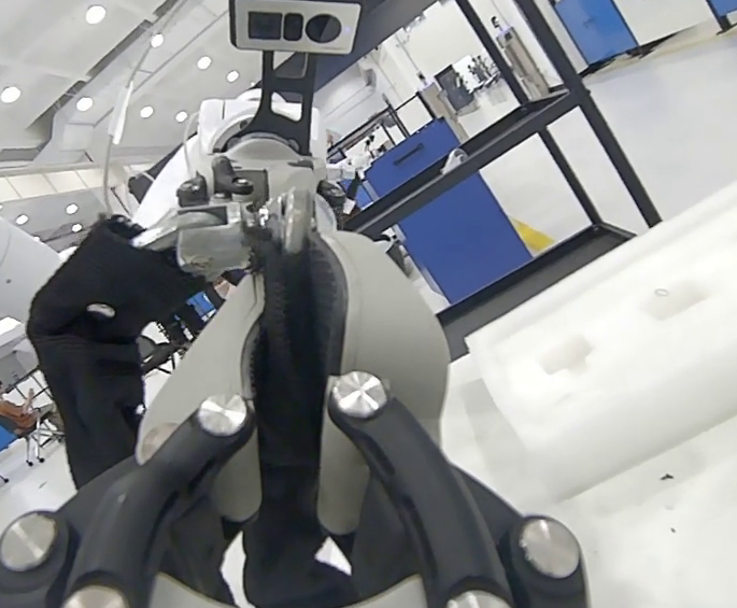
camera to pixel (468, 524) distance pls
I need it in centimetres.
The estimated depth of pixel (468, 524) from the camera is 7.2 centimetres.
Please compute the straight-line distance between pixel (695, 169) and pixel (434, 399). I need it in centimetres.
Taking depth into account, pixel (695, 169) and pixel (434, 399) are 235.7 centimetres apart.
In the actual world, pixel (368, 466) is how far from pixel (709, 578)? I need it in centimetres.
Taking depth into account, pixel (368, 466) and pixel (709, 578) are 26.5 centimetres apart.
